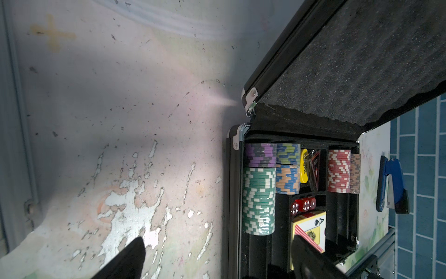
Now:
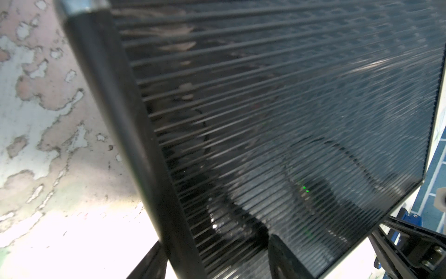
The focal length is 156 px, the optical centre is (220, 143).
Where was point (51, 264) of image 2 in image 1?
out of view
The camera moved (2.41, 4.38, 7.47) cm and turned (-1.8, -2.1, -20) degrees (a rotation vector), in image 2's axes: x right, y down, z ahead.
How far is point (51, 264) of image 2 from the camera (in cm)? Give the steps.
In image 1: out of view, so can't triangulate
Depth: about 10.2 cm
